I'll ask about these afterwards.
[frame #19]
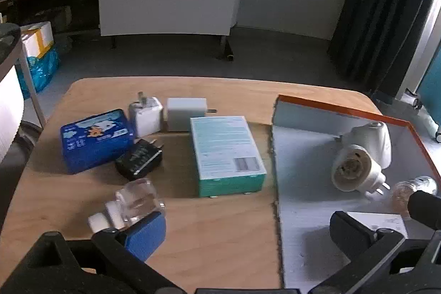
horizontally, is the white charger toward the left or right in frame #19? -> Left.
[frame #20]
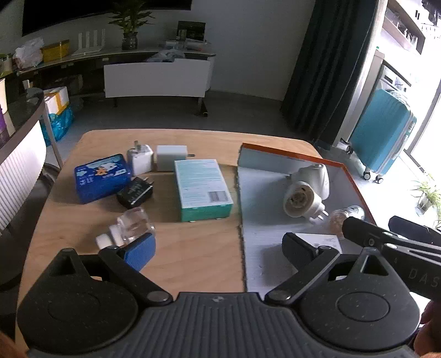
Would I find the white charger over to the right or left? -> Left.
